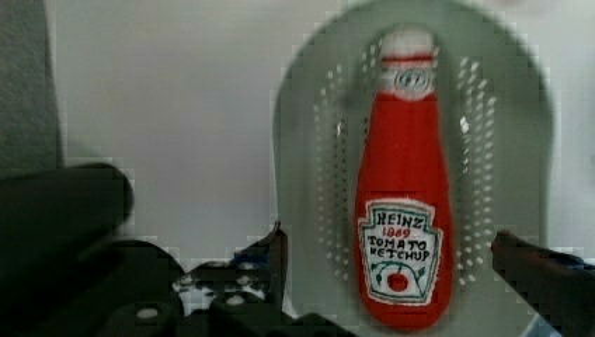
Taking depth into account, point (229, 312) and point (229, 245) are 226mm apart.
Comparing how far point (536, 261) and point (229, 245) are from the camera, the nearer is point (536, 261).
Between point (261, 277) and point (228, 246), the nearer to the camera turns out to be point (261, 277).
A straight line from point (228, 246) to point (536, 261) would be 223mm long.
